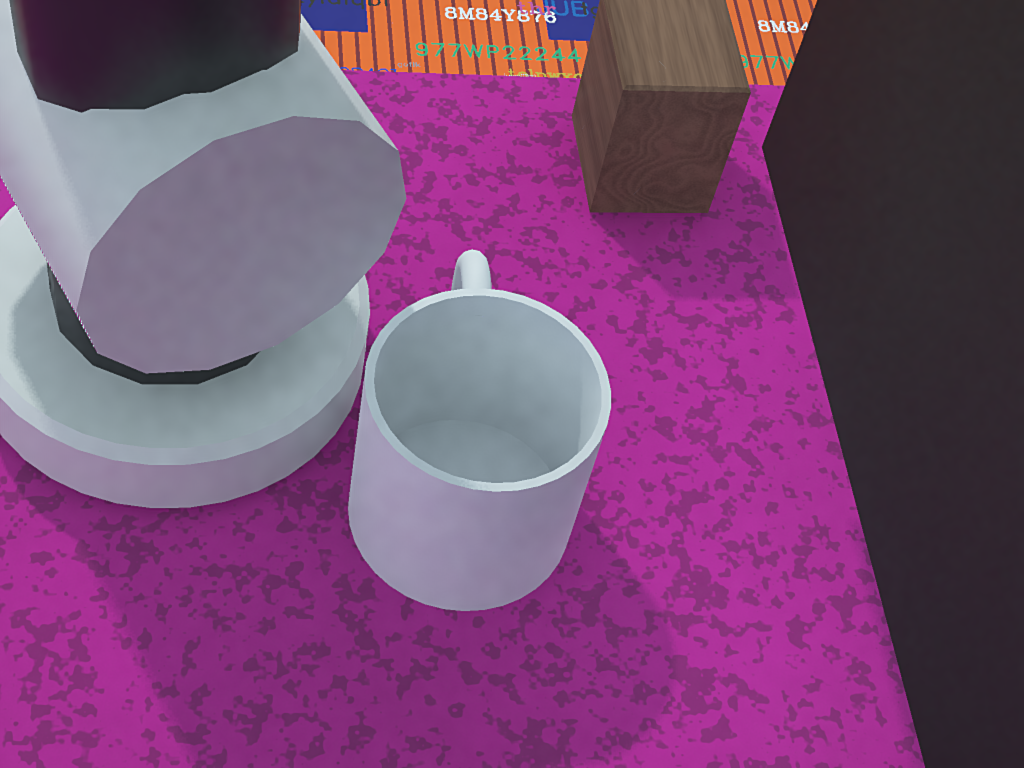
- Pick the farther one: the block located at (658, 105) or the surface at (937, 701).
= block located at (658, 105)
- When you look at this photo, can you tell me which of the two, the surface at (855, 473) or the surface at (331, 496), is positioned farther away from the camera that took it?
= surface at (331, 496)
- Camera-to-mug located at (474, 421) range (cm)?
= 61.8
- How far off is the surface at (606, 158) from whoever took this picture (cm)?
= 66.4
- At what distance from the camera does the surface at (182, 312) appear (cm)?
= 50.7
